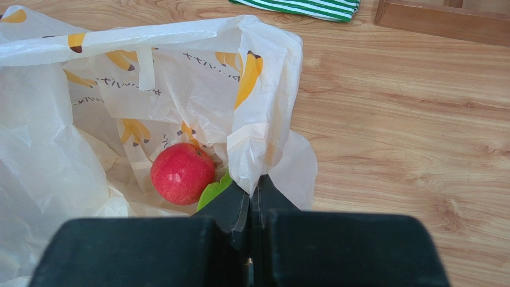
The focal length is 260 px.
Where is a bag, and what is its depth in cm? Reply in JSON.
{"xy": [183, 103], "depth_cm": 31.9}
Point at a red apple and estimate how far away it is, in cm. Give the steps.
Location: (183, 166)
Opposite edges: (163, 197), (200, 149)
Size in pixels = √((200 - 163)² + (197 - 149)²) = 61 px
Real size ≈ 7.4 cm
Depth = focal length × real size / size in pixels = 260 × 7.4 / 61 = 31.5 cm
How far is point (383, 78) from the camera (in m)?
0.353
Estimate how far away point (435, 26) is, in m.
0.333
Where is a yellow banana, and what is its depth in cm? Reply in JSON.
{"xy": [254, 59], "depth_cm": 13.4}
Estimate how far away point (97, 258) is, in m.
0.031
